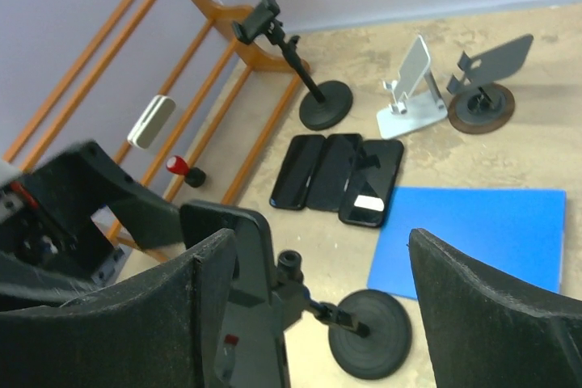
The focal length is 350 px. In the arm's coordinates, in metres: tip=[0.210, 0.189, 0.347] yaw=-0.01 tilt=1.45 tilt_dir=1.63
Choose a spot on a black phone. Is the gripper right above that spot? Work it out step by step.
Black phone: at (365, 202)
Where the gripper would land: (456, 343)
Gap right in the image ≈ -0.095 m
Gap up in the image ≈ 0.208 m
Image right, in the arm's axes = (cos(yaw), sin(yaw)) = (cos(-0.01), sin(-0.01)) = (1.000, -0.010)
Image up, in the arm's axes = (-sin(yaw), cos(yaw)) = (0.010, 1.000)
Move = gap right × image right + gap up × image up = -0.095 × (1.000, -0.010) + 0.208 × (0.010, 1.000) = (-0.093, 0.209) m
Goal = tip + move = (0.210, 0.189) + (-0.093, 0.209) = (0.117, 0.398) m
Length of the move = √((-0.093)² + 0.209²) = 0.229 m
Lined up (within 0.02 m)? 0.229 ≥ 0.02, so no
